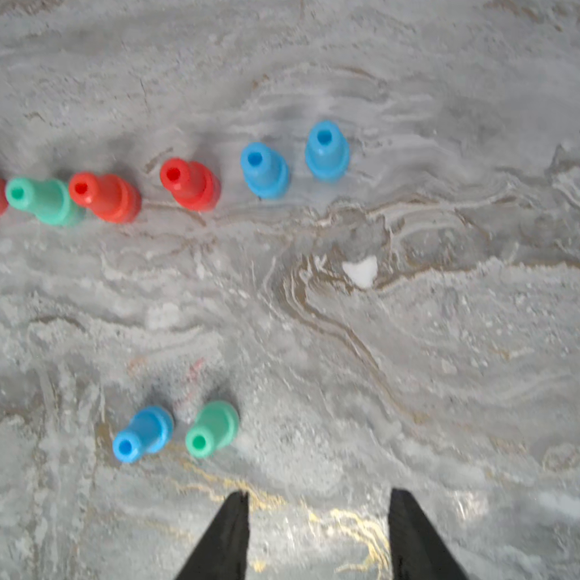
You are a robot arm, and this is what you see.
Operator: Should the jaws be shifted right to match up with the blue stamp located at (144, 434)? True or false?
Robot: False
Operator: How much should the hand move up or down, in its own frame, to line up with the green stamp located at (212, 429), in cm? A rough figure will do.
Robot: It's 7 centimetres down in the gripper's frame.
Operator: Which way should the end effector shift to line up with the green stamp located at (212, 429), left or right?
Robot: I'm going with left.
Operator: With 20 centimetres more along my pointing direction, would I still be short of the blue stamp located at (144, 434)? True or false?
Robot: False
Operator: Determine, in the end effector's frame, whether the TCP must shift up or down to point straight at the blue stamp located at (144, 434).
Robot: It's down in the gripper's frame.
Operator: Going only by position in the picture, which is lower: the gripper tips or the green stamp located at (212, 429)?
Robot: The gripper tips are lower in the picture.
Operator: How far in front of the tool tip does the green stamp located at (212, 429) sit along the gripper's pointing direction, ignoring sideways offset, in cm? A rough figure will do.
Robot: 10 centimetres forward.
